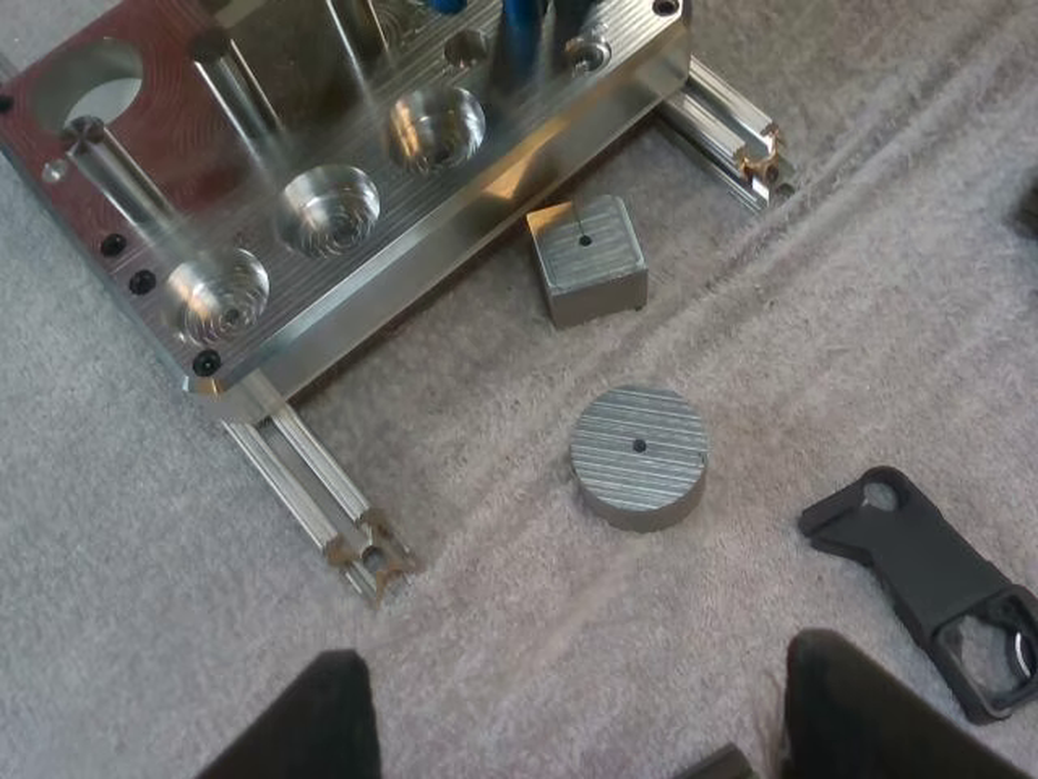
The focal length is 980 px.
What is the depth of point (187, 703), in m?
0.371
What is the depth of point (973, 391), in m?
0.377
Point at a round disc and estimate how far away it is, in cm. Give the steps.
Position in the image: (641, 460)
Edge pixels: (639, 387), (639, 529)
Apparent size = 529 - 387 = 142 px
Physical size ≈ 5.3 cm
Depth = focal length · physical size / apparent size = 980 · 5.3 / 142 = 36.6 cm
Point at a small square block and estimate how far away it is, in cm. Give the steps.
Position in the image: (587, 262)
Edge pixels: (574, 201), (604, 315)
Apparent size = √((604 - 574)² + (315 - 201)²) = 118 px
Physical size ≈ 4.7 cm
Depth = focal length · physical size / apparent size = 980 · 4.7 / 118 = 39.0 cm
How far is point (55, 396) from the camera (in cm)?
42.8
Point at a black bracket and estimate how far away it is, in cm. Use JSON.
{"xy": [925, 560], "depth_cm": 34.3}
